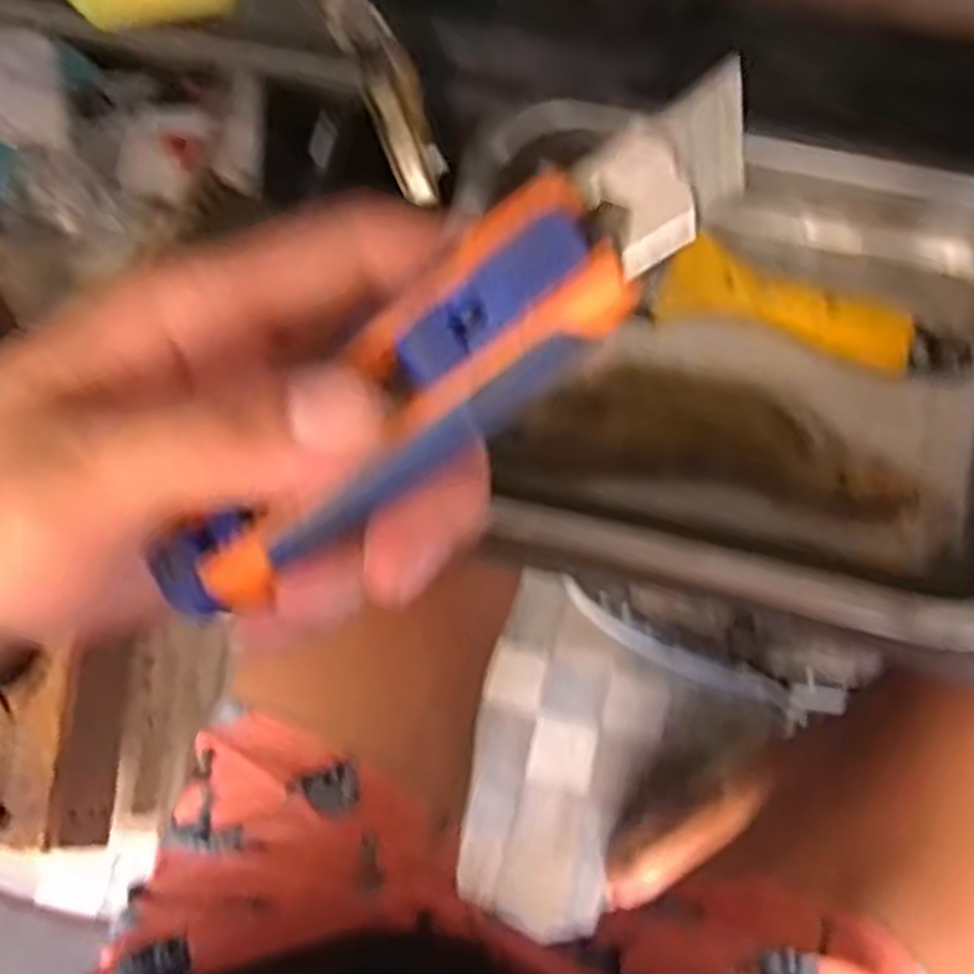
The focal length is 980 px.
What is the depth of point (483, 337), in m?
0.188
